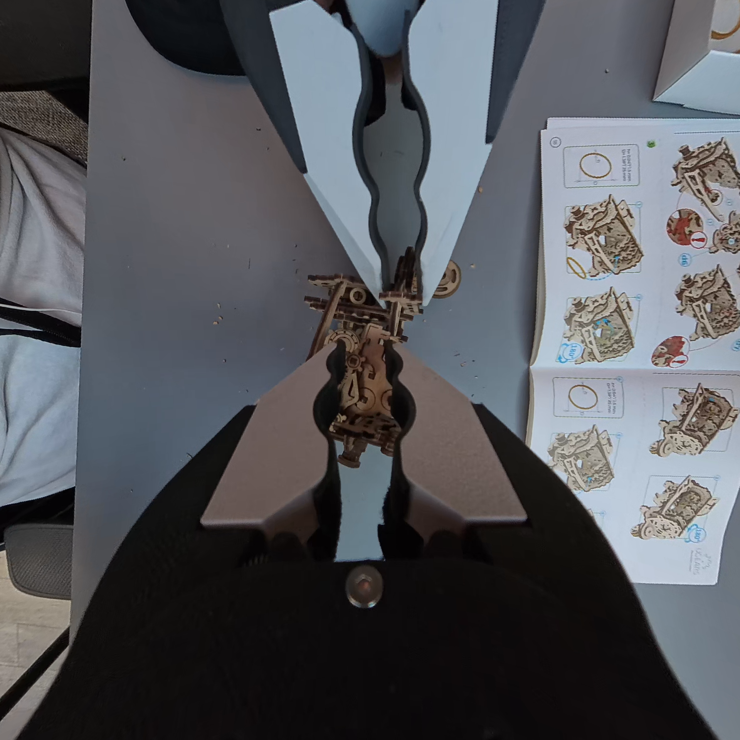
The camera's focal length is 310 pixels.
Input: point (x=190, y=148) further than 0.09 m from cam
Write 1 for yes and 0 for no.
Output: 1
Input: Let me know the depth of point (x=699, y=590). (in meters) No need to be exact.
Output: Maybe 0.22 m.
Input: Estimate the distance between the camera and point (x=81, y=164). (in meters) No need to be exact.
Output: Close to 0.30 m.
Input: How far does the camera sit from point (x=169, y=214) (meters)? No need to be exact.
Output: About 0.20 m from the camera.
